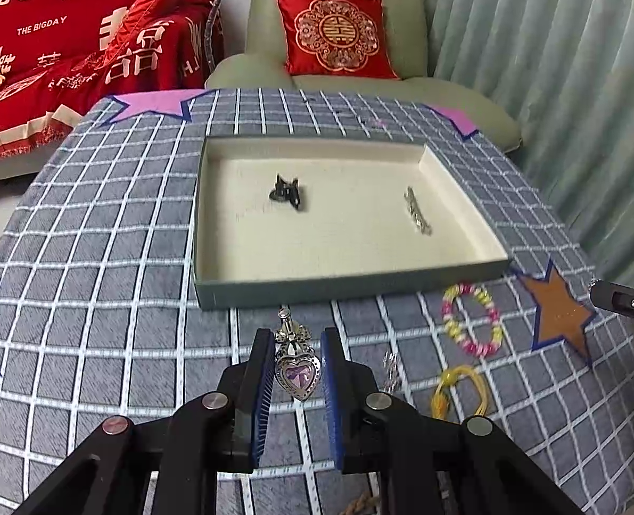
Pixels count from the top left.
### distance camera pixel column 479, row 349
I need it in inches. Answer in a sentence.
The distance from the camera to pixel column 479, row 349 is 9.5 inches.

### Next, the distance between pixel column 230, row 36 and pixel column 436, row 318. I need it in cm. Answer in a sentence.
A straight line from pixel column 230, row 36 to pixel column 436, row 318 would be 165.9 centimeters long.

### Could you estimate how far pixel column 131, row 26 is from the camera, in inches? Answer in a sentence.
From where the picture was taken, pixel column 131, row 26 is about 29.9 inches away.

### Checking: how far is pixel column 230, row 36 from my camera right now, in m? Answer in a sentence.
From where the picture was taken, pixel column 230, row 36 is about 1.331 meters away.

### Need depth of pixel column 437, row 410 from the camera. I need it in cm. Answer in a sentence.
The depth of pixel column 437, row 410 is 19.9 centimeters.

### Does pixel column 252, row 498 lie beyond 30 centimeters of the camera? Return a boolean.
False

